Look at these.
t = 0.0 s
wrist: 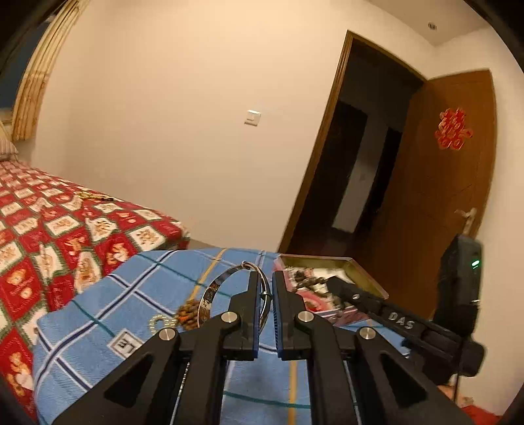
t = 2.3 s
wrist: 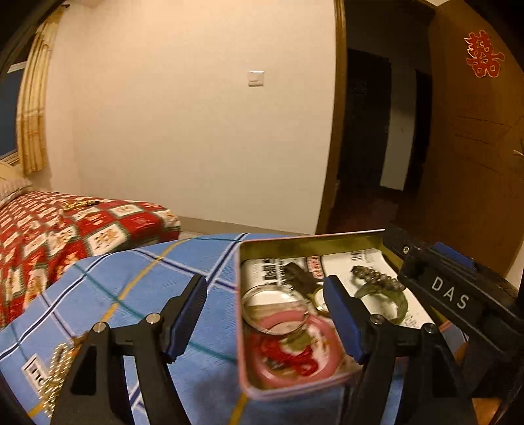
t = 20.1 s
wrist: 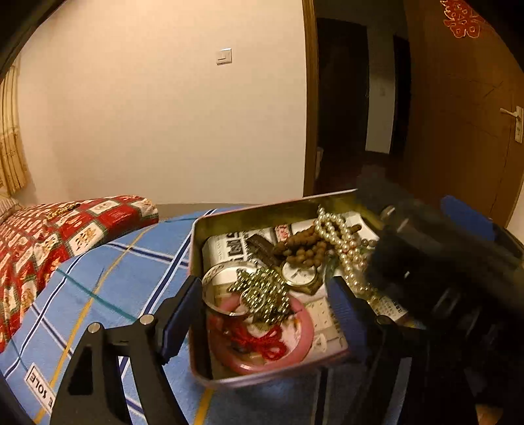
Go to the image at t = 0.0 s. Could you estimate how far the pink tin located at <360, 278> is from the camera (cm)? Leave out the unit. 40.6
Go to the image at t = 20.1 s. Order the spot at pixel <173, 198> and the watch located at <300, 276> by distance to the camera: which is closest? watch located at <300, 276>
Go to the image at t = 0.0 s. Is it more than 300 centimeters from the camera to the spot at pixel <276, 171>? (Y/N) N
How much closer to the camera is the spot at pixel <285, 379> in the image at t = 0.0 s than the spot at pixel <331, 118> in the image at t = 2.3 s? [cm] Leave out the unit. 78.0
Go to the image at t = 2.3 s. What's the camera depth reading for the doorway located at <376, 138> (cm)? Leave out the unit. 227.6
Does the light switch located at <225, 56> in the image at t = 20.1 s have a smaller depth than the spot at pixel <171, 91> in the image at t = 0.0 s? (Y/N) Y
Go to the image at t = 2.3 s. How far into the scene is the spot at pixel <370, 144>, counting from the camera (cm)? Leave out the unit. 234.1
